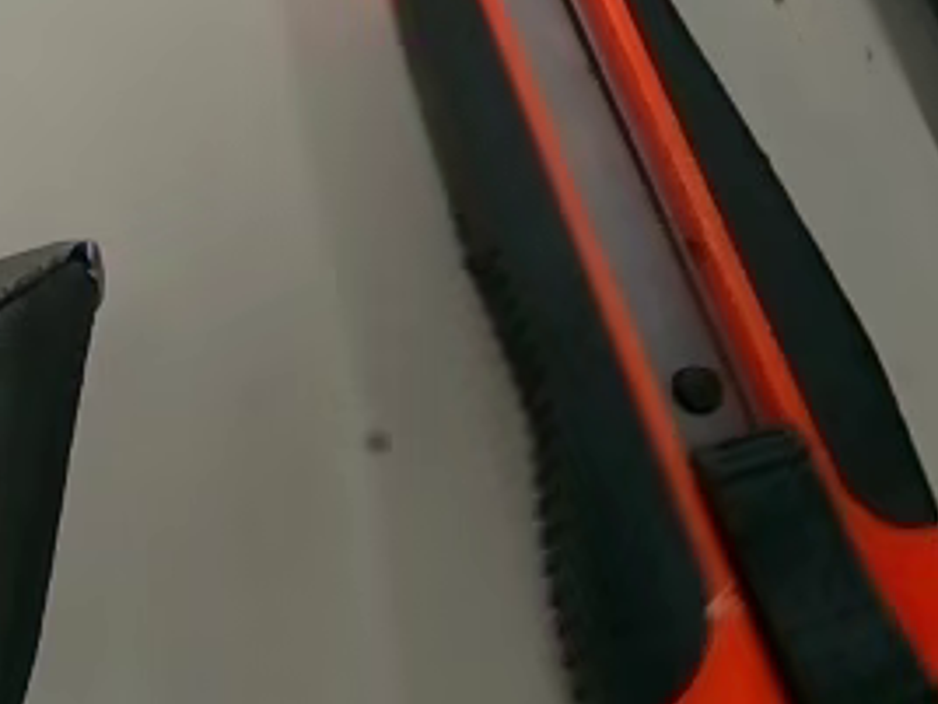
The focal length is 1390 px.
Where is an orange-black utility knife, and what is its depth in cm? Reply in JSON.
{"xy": [785, 688], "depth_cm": 12.1}
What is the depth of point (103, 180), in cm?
15.2
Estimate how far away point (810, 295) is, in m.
0.142
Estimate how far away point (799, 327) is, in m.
0.139
